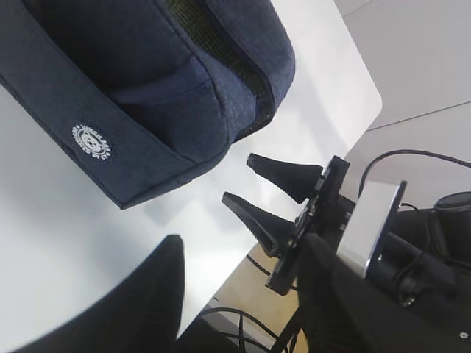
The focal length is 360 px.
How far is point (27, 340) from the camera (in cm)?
29.9
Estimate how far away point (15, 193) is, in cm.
31.2
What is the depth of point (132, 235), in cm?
37.2
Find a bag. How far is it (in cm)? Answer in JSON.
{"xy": [147, 95], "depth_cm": 23.5}
